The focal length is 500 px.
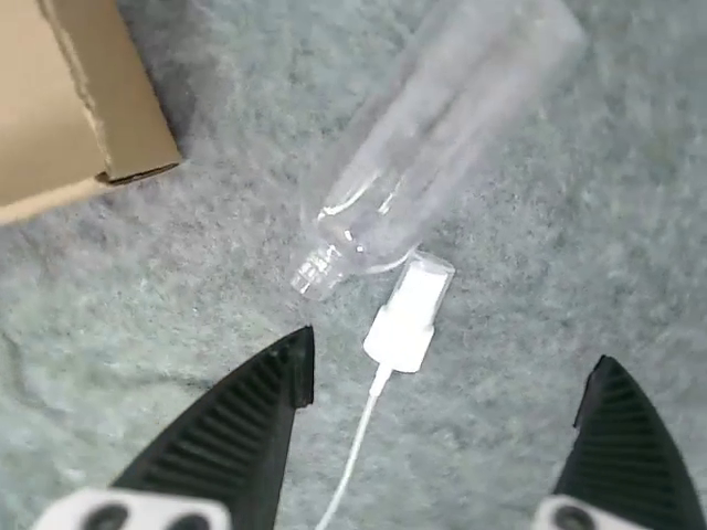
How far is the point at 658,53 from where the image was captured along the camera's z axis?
0.170 metres

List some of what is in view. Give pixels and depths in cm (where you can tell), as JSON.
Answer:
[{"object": "uncapped clear bottle", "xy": [443, 133]}, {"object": "cardboard box", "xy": [66, 109], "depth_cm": 18.5}]

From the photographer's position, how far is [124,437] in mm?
221

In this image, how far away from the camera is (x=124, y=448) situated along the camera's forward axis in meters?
0.223

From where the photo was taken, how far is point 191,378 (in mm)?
212

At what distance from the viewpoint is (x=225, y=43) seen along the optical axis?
6.98 inches

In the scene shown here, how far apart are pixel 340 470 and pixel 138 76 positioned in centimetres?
17.5

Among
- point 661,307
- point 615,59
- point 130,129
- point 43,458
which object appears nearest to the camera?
point 130,129

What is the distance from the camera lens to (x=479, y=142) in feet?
0.592

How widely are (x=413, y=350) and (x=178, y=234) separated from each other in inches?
4.02

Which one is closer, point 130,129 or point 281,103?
point 130,129

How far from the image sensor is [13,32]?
180 mm

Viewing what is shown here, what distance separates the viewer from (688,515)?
0.074 metres

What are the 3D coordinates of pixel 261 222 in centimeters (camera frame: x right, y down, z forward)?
(-4.0, -1.7, 19.3)

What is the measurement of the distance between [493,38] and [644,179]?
0.074 metres

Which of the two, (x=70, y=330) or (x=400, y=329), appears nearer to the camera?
(x=400, y=329)

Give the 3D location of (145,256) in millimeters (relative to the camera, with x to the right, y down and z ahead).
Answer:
(-87, -4, 199)

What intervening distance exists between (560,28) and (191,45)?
12.9 cm
